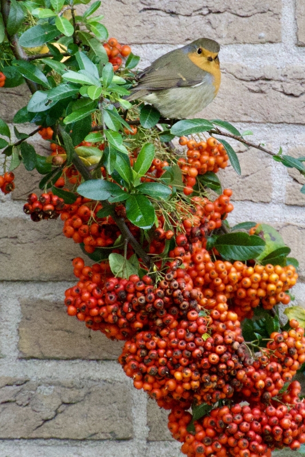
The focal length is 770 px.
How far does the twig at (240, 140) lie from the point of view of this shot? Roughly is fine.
Depth: 83 centimetres.
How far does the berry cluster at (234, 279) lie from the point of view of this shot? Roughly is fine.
Depth: 86 centimetres.
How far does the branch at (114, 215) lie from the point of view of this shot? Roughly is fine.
Depth: 83 centimetres.
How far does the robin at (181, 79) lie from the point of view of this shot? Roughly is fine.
Depth: 94 centimetres.
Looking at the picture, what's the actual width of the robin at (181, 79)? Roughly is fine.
Around 8 centimetres across.
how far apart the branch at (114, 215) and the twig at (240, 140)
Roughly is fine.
Close to 16 centimetres.
